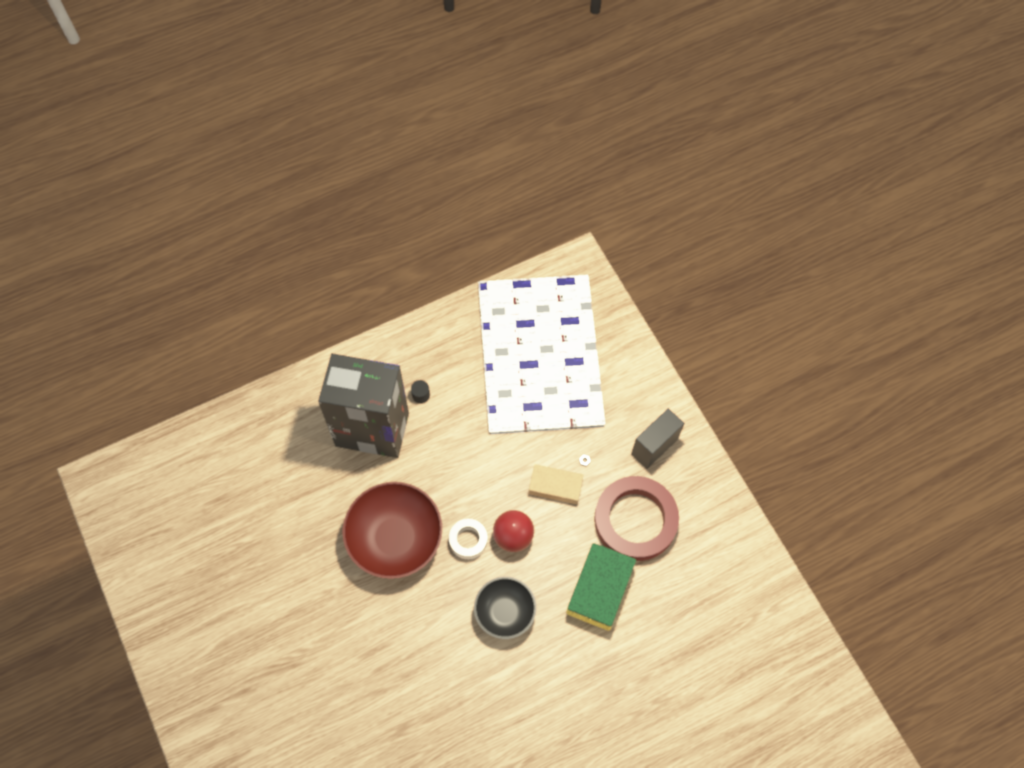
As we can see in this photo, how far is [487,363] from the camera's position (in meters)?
1.67

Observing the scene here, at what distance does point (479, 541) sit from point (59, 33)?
2.10 metres

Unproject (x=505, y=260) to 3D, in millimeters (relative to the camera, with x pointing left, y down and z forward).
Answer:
(15, -290, 2696)

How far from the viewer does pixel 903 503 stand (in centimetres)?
247.2

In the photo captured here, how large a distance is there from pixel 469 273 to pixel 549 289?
0.99 metres

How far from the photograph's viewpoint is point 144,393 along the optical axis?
255.4 centimetres

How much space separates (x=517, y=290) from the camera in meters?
1.71

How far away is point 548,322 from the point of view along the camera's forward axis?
5.556 feet

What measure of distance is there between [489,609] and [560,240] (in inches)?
53.39

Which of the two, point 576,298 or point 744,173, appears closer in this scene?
point 576,298

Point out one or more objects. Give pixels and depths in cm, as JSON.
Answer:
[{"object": "ball", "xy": [513, 530], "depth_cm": 152.2}]

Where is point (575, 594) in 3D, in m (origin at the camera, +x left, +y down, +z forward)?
(-0.084, 0.277, 1.512)

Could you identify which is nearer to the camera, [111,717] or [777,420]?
[111,717]

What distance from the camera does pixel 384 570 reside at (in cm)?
153.9

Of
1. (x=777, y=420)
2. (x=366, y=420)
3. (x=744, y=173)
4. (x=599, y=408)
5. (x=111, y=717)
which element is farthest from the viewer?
(x=744, y=173)

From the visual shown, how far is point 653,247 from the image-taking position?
8.903 feet

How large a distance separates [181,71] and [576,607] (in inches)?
78.41

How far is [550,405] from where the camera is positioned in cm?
164.2
